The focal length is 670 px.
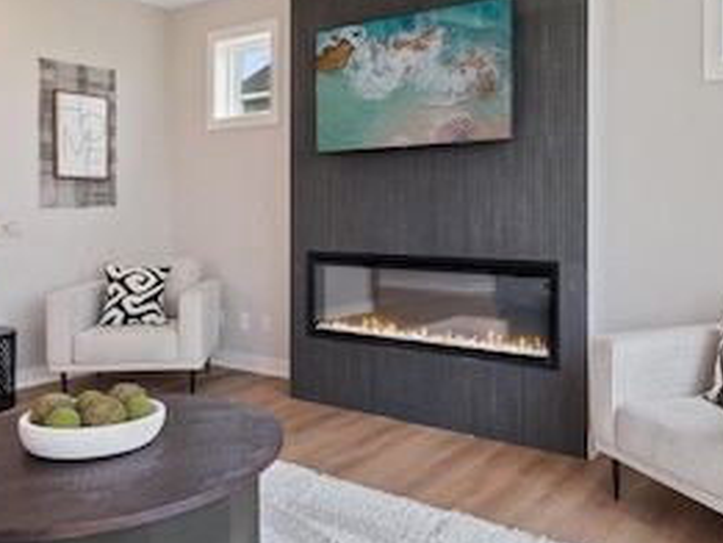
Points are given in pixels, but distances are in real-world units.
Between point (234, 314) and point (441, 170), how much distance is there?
213cm

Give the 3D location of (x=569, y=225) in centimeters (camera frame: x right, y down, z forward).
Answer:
(96, -22, 300)

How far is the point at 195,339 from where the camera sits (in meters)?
4.04

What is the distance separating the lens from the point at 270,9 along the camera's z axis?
4530 millimetres

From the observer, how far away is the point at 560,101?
2.98 m

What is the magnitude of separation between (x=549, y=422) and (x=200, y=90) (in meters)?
3.46

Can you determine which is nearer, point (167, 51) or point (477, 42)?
point (477, 42)

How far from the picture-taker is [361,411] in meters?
3.82

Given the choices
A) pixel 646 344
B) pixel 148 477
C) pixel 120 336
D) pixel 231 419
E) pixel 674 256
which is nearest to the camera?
pixel 148 477

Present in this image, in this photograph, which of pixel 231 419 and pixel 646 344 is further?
pixel 646 344

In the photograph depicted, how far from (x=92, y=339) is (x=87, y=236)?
1.01m

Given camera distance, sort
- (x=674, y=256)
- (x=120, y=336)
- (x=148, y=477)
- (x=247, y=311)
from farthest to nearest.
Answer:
(x=247, y=311) → (x=120, y=336) → (x=674, y=256) → (x=148, y=477)

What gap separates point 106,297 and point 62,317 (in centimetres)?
32

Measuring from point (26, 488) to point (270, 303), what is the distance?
3.06 m

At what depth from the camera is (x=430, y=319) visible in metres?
3.61

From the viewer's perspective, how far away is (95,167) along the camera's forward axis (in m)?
4.77

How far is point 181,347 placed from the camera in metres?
4.05

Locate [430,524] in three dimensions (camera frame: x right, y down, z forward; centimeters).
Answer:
(25, 86, 239)

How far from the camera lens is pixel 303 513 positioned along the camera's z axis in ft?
8.29

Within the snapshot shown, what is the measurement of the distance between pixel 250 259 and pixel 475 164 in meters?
2.03

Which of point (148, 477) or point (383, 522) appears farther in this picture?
point (383, 522)

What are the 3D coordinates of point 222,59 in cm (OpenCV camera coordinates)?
(-99, -158, 487)

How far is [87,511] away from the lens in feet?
5.04
